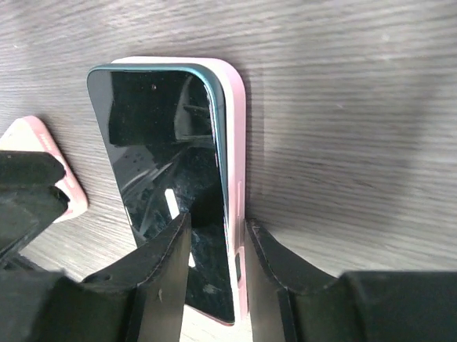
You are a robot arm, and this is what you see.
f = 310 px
[INFO] gripper tip distance to the pink case located at (230,80): 7cm
[INFO] end effector tip to the phone located at (171,113) distance: 6cm
